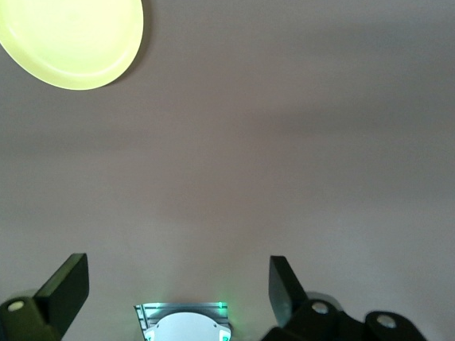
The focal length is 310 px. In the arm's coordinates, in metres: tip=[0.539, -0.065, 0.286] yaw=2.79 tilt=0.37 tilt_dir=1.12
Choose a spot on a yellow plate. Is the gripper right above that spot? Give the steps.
Yellow plate: pixel (65, 17)
Spot straight below the gripper: (199, 98)
Offset right in the image ≈ -0.159 m
Offset up in the image ≈ 0.105 m
Image right, in the arm's axes = (cos(yaw), sin(yaw)) = (cos(2.79), sin(2.79)) = (-0.939, 0.344)
Image up, in the arm's axes = (-sin(yaw), cos(yaw)) = (-0.344, -0.939)
Move = offset right × image right + offset up × image up = -0.159 × (-0.939, 0.344) + 0.105 × (-0.344, -0.939) = (0.113, -0.153) m
New position = tip + move = (0.539, -0.065) + (0.113, -0.153) = (0.652, -0.218) m
Length of the move = √(0.113² + (-0.153)²) = 0.190 m
Lined up (within 0.02 m)? 0.190 ≥ 0.02, so no
